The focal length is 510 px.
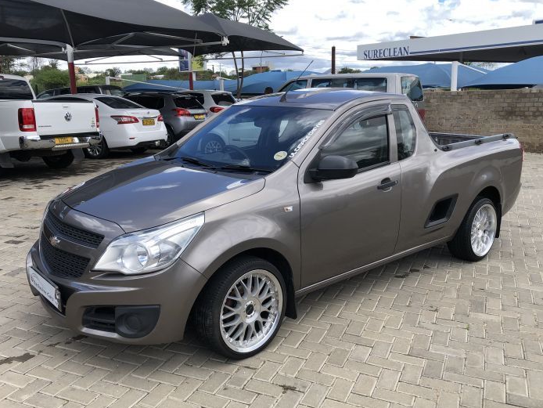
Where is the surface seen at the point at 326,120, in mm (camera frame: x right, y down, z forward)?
(419, -636, 3887)

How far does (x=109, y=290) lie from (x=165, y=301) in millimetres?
322

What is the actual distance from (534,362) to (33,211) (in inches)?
258

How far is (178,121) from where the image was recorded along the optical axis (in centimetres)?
1362

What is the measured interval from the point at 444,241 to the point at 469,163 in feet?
2.58

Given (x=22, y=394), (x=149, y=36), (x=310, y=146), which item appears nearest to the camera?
(x=22, y=394)

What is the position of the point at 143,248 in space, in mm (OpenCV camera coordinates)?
(-739, 258, 2941)

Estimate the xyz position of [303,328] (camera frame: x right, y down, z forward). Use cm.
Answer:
(24, 93, 380)

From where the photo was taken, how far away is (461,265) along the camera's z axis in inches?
203

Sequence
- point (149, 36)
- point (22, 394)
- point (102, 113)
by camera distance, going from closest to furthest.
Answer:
1. point (22, 394)
2. point (102, 113)
3. point (149, 36)

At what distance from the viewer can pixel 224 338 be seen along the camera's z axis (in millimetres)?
3194

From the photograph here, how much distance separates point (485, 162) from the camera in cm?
508

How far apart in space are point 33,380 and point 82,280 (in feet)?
2.34

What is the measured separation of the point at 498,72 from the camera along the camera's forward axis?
1913 centimetres

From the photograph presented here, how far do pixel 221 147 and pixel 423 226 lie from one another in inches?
75.0

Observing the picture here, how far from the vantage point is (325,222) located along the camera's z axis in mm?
3644

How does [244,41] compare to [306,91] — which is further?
[244,41]

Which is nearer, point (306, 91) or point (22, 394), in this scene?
point (22, 394)

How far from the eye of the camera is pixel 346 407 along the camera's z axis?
112 inches

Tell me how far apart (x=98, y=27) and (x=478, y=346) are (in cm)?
1296

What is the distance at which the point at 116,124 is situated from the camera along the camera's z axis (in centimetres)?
1171

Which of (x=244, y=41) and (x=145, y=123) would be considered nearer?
(x=145, y=123)

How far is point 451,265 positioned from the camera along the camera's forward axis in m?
5.18
